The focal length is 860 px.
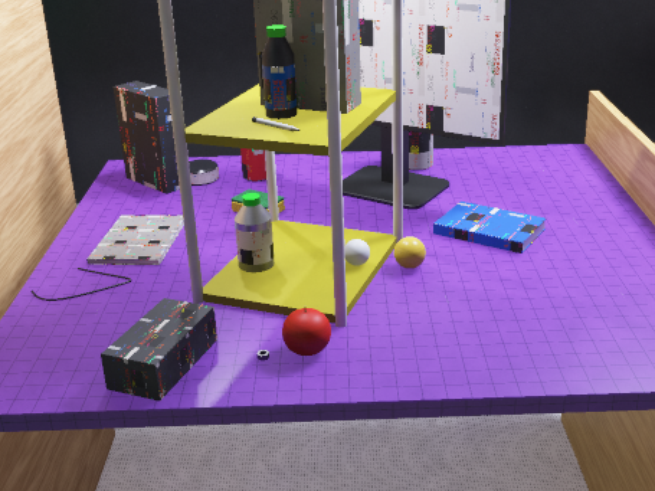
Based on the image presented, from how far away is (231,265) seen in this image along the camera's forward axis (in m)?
1.534

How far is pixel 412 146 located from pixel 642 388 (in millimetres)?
893

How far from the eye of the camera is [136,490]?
227.1 centimetres

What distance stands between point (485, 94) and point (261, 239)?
1.762 ft

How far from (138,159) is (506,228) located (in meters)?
0.834

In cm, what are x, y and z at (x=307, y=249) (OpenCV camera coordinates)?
(-3.7, 0.8, 158.0)

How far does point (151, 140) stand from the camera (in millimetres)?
1861

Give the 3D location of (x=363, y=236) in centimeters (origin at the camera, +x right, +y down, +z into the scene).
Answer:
(6.8, -1.7, 162.0)

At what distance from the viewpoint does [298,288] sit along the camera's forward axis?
144.7 cm

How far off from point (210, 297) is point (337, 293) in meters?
0.237

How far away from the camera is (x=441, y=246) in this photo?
1605 millimetres

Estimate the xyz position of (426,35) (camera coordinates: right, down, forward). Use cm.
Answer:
(19.6, -41.4, 167.8)

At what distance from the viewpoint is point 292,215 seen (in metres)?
1.764

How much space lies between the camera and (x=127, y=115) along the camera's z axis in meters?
1.897

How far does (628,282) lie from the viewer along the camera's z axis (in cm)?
145.4

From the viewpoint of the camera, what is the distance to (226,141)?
130.3 cm
